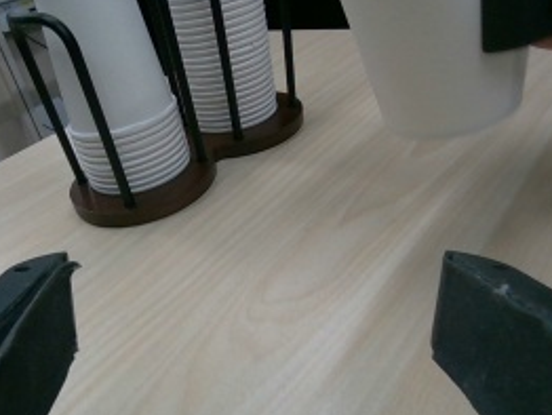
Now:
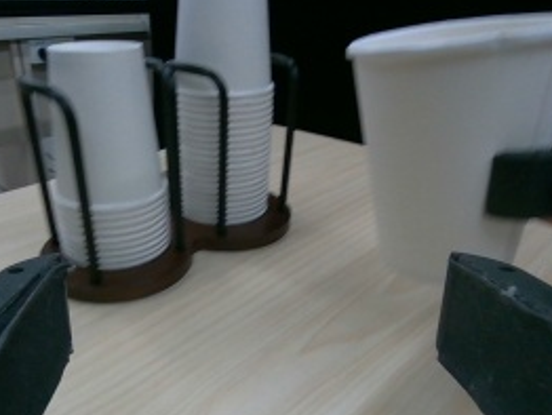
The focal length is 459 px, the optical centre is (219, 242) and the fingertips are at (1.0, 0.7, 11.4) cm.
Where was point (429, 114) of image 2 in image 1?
out of view
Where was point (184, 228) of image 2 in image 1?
[202, 140]
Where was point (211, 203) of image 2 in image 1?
[223, 110]
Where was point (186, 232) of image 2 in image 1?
[204, 143]
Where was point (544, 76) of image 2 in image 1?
out of view
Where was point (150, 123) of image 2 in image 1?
[148, 36]
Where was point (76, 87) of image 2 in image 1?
[68, 13]
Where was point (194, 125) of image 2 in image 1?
[191, 32]
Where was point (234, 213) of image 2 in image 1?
[247, 116]
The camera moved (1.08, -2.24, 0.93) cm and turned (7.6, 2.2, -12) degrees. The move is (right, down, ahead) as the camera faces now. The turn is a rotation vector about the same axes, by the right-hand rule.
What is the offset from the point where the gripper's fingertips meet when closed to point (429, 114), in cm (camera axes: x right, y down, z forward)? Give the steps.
In image 1: out of view, so can't triangulate
Depth by eye ≈ 15.3 cm
Right of the camera = (x − centre x) × depth ÷ focal length = (429 − 219) × 15.3 ÷ 459 = 7.0 cm
Down from the camera = (y − centre y) × depth ÷ focal length = (114 − 242) × 15.3 ÷ 459 = -4.3 cm
From the fingertips = (right, down, depth) − fingertips = (7.0, -4.3, 15.3) − (1.0, 0.7, 11.4) = (6.0, -5.0, 3.9) cm
Between the fingers? no
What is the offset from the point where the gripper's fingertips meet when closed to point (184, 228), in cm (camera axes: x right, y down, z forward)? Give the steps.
In image 1: (202, 140)
Lens distortion: small
Without the rotation = (202, 140) rotated by (-7.6, -2.2, 12) degrees = (200, 199)
Disparity in y = 199 − 228 = -29 px
Pixels from centre = 199 − 242 = -43 px
Depth = (focal length × move down − pixels from centre × move ahead) ÷ disparity = (459 × (-2.24) − (-43) × 0.93) ÷ (-29) = (-1028.16 − (-39.99)) ÷ (-29) = -988.17 ÷ (-29) = 34.1 cm
Right of the camera = (x − centre x) × depth ÷ focal length = (184 − 219) × 34.1 ÷ 459 = -2.6 cm
Down from the camera = (y − centre y) × depth ÷ focal length = (228 − 242) × 34.1 ÷ 459 = -1.0 cm
From the fingertips = (right, down, depth) − fingertips = (-2.6, -1.0, 34.1) − (1.0, 0.7, 11.4) = (-3.6, -1.7, 22.7) cm
Between the fingers? no
